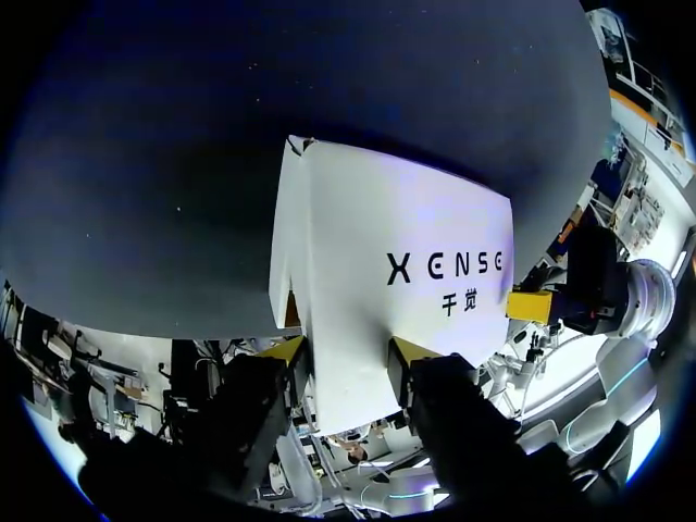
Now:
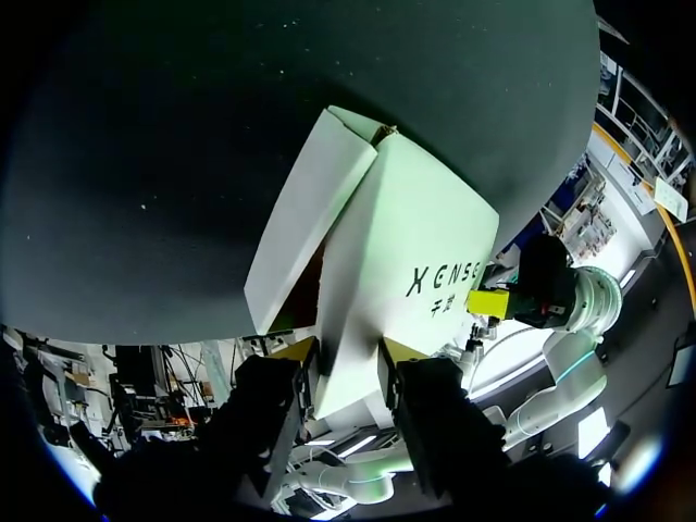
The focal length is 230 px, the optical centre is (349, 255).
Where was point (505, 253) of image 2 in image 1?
[562, 256]
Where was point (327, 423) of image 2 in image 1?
[387, 444]
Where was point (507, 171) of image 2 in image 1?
[518, 150]
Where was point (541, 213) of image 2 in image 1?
[592, 207]
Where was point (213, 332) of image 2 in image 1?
[248, 326]
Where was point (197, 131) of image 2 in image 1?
[210, 153]
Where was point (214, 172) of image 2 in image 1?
[228, 181]
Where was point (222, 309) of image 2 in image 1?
[254, 303]
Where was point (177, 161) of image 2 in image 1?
[200, 175]
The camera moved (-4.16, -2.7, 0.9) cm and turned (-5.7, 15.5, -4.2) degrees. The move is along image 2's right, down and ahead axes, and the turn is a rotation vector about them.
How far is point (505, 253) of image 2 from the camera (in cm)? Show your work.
Same point in image 1: (562, 256)
Lens distortion: too large to triangulate
Depth by eye ≈ 370.6 cm
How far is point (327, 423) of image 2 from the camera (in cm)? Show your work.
Same point in image 1: (387, 444)
Lens distortion: too large to triangulate
Depth by eye ≈ 498.0 cm
